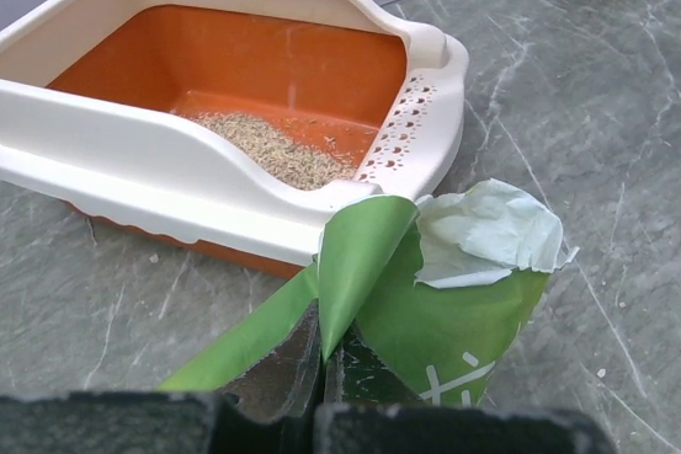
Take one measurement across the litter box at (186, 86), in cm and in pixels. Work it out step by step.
Physical size ≈ 37.6 cm
Edge pixels: (5, 29), (446, 170)
Size in the image = √((446 − 5)² + (170 − 29)²) = 463 px
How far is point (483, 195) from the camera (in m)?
0.21
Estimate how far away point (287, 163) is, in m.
0.50
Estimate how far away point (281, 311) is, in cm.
15.4
